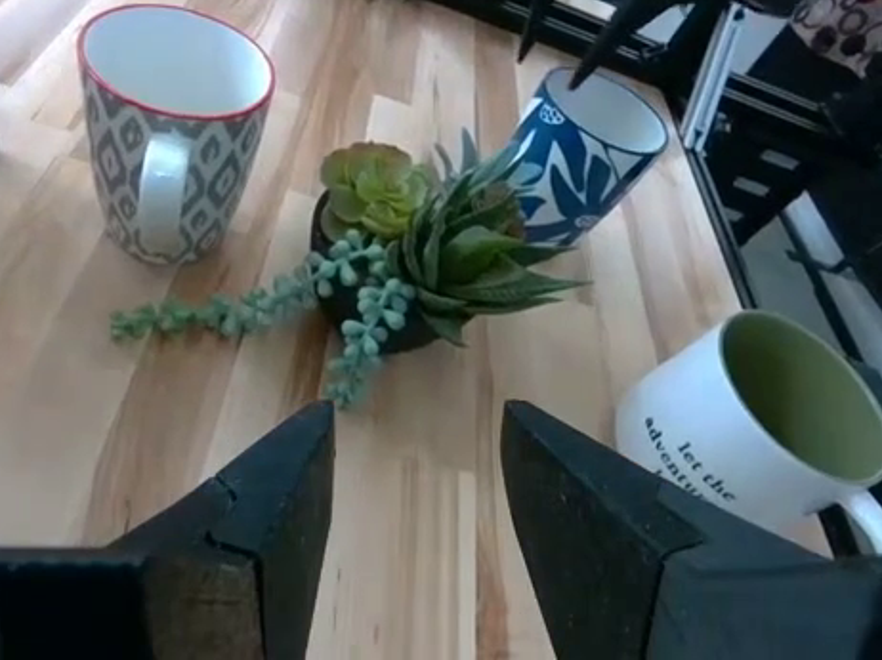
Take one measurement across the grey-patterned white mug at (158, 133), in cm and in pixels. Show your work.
Actual size ≈ 7.4 cm
Edges: (88, 133), (260, 133)
Apparent size = 260 - 88 = 172 px
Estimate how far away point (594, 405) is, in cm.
36.9
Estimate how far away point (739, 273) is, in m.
0.51
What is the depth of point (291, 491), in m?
0.07
